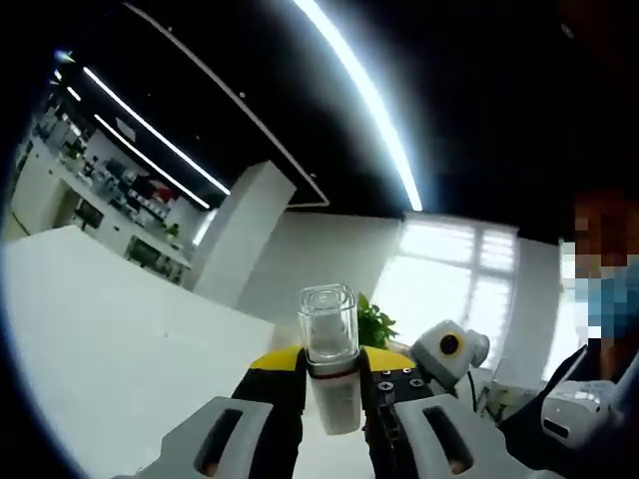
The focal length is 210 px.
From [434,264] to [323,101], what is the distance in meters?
2.38

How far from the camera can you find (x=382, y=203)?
323.4 cm

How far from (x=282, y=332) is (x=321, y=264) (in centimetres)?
302.8

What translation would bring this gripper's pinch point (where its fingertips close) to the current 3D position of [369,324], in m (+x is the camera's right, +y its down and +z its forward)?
(0.207, 0.322, 0.897)

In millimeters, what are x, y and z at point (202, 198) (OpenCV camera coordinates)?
(-3267, -1367, 4619)

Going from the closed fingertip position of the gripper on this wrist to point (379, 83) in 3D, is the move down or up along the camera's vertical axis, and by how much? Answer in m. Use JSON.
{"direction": "up", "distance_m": 1.641}

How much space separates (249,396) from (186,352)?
16.68 inches

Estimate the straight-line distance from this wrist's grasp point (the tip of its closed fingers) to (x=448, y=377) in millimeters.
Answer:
181

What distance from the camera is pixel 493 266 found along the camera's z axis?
203.6 centimetres

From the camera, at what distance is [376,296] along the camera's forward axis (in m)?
2.69

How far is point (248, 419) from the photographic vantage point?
4.7 centimetres

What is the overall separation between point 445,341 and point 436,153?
2.43 m

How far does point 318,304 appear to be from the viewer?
105 millimetres

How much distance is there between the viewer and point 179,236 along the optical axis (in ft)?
14.39

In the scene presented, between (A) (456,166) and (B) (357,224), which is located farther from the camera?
(B) (357,224)

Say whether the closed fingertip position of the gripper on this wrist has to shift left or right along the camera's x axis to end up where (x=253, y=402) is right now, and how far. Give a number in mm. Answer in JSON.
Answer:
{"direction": "left", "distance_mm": 25}

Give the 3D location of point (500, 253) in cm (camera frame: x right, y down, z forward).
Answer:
(215.7, 3.2, 204.0)

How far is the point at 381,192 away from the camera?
119.26 inches

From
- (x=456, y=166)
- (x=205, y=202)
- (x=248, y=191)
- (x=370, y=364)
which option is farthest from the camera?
(x=205, y=202)

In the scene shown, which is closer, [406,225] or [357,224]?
[406,225]

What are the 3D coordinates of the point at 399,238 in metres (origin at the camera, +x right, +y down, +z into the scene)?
(1.004, -0.191, 2.924)

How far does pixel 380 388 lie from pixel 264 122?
9.867 ft

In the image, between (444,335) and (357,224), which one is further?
(357,224)

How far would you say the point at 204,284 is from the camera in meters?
2.46

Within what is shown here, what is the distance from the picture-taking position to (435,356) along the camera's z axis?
20.2cm

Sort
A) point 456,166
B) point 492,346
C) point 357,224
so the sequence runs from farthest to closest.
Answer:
point 357,224, point 456,166, point 492,346

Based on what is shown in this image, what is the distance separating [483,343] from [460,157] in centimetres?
242.6
